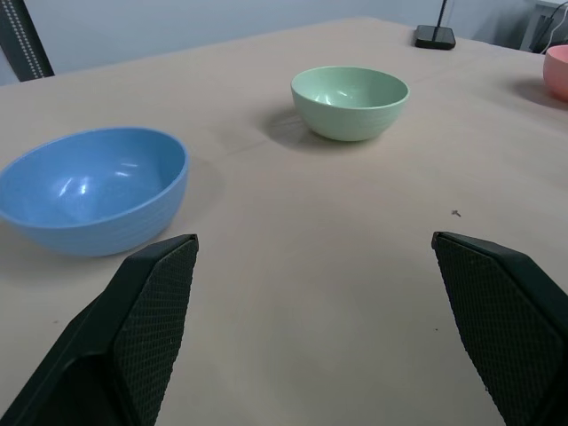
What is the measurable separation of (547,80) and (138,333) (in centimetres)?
63.4

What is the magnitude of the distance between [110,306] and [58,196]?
0.274 m

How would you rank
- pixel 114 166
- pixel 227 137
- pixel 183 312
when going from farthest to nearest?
pixel 227 137 > pixel 114 166 > pixel 183 312

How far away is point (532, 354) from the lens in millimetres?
63

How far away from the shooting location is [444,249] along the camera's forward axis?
0.097m

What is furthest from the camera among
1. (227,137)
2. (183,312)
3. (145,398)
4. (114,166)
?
(227,137)

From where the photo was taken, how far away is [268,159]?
37.1 centimetres

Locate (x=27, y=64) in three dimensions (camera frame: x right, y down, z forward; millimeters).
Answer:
(-533, -313, 718)

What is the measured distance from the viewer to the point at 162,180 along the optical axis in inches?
11.79

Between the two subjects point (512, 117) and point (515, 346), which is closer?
point (515, 346)

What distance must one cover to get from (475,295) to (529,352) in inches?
0.74

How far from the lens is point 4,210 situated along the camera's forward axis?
235mm

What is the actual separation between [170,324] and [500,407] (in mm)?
73

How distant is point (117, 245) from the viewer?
234 mm

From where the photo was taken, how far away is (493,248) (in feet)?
0.264

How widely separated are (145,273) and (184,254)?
0.021 meters

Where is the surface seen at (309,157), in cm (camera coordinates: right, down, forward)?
(2.7, -6.1, 37.2)

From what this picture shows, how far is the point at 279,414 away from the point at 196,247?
0.118 meters

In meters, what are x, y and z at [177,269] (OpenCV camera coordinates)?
(-0.026, 0.013, 0.086)

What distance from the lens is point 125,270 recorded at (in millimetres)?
73

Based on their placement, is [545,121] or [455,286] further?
[545,121]

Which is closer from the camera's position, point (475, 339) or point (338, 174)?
point (475, 339)

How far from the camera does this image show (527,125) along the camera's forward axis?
0.430 meters
